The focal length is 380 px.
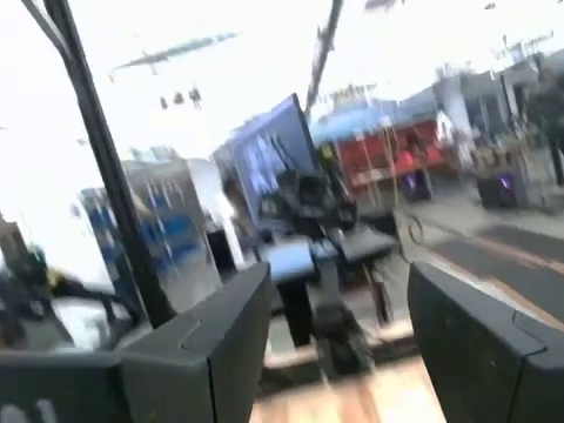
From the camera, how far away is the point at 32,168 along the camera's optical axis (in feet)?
12.919

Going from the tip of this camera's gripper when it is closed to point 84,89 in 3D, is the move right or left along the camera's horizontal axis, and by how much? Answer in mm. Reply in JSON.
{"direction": "left", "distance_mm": 409}

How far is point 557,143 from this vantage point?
4251 millimetres

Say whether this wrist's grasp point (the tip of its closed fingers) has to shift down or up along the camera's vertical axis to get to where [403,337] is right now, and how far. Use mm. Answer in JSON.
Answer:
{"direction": "down", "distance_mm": 288}

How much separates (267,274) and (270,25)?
13.051 ft

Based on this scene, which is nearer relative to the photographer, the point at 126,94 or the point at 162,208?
the point at 126,94

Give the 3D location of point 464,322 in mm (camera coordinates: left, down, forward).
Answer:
(-35, 22, 71)

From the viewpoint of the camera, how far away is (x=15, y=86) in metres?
3.697

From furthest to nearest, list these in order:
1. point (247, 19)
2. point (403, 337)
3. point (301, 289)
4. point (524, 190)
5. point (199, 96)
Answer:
point (524, 190) → point (199, 96) → point (247, 19) → point (301, 289) → point (403, 337)

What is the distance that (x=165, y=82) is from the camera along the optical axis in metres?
3.979

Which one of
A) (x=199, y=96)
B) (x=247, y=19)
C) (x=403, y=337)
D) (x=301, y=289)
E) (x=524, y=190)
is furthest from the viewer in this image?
(x=524, y=190)

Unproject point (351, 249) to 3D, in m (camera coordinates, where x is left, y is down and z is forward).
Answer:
(-0.251, 0.136, 1.340)

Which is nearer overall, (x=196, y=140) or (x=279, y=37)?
(x=279, y=37)

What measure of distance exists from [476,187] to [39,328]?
4.664m

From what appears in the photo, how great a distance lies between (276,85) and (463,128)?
2430mm

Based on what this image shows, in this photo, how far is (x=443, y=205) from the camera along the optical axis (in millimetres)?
4773

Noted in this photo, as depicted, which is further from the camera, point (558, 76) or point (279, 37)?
point (558, 76)

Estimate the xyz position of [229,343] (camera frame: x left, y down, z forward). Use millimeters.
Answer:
(9, 23, 67)

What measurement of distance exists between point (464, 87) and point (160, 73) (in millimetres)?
3536

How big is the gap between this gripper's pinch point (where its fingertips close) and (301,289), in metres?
1.173

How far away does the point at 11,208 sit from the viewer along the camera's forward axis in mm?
3823

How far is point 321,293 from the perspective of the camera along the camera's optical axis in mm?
960

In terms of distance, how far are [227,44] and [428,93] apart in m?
2.495

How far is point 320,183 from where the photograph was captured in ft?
2.404

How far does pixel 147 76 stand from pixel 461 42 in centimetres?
361.6

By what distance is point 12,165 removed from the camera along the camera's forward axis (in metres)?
3.820

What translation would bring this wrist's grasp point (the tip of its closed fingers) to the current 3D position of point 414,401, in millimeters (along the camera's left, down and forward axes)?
(-231, 338, 583)
